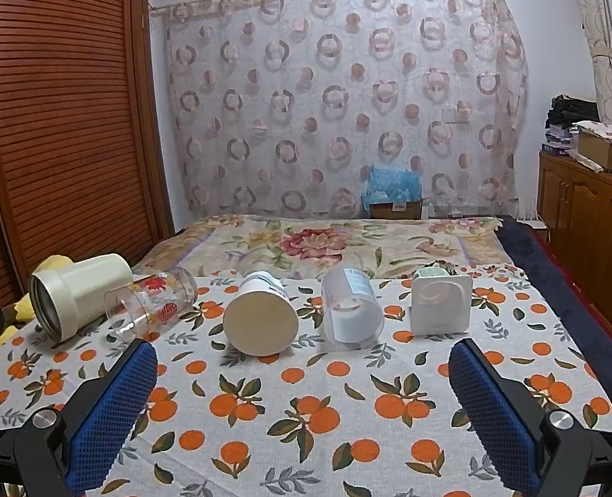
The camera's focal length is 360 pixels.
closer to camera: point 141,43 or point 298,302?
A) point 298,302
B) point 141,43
A

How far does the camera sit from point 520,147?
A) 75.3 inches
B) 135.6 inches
A

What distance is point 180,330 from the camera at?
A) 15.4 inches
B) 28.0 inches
A

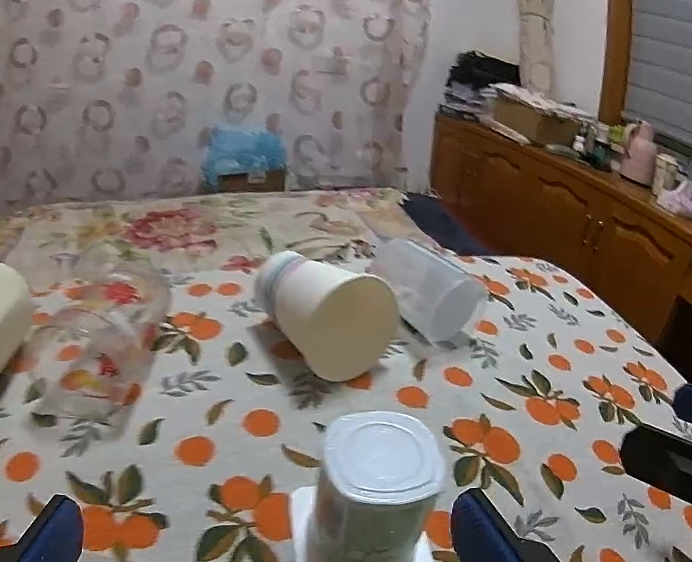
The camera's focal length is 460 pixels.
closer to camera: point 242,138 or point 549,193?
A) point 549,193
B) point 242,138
A

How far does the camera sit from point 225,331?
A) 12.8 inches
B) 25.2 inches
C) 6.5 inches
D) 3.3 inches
A

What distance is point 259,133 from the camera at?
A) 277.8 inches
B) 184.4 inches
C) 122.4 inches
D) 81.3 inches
D

